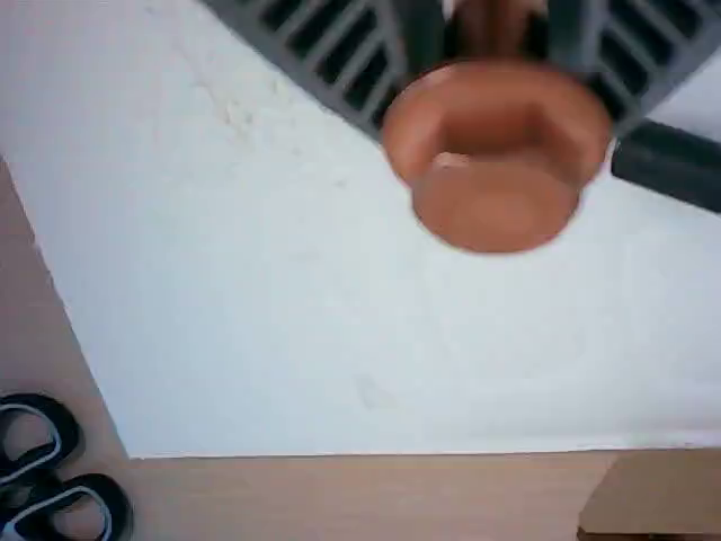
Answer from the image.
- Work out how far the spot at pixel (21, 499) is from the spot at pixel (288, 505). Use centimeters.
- roughly 12.4 cm
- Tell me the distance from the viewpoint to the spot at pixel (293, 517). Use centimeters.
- roughly 26.4 cm
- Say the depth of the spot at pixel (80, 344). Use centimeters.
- roughly 26.0 cm
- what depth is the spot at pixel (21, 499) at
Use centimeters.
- roughly 23.2 cm
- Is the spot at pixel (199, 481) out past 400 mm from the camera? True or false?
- false
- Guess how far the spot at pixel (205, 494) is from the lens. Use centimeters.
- roughly 26.3 cm
